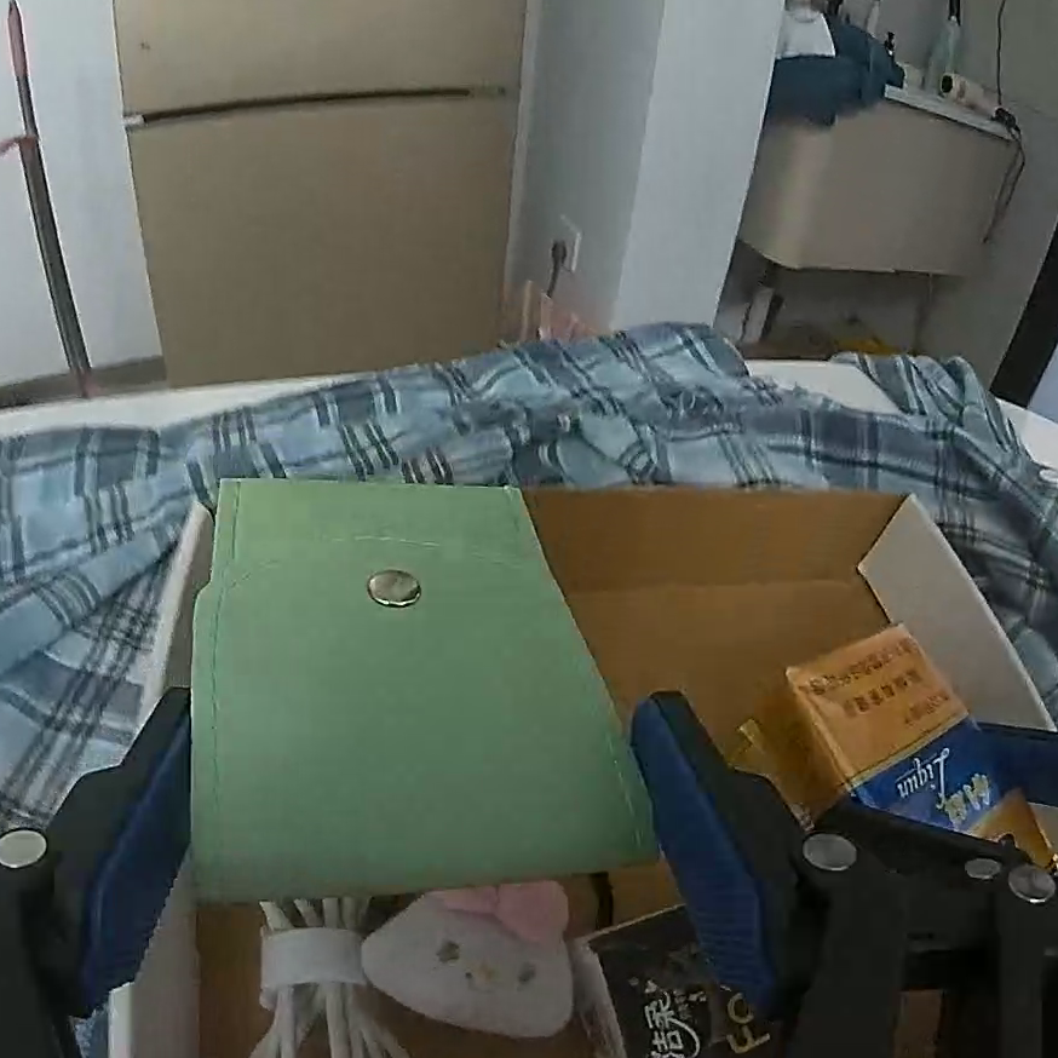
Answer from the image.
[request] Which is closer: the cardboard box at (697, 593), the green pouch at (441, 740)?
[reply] the green pouch
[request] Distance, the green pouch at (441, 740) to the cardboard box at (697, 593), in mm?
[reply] Around 155 millimeters, point to point.
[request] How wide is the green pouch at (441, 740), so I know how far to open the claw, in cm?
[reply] Something like 6.8 centimeters.
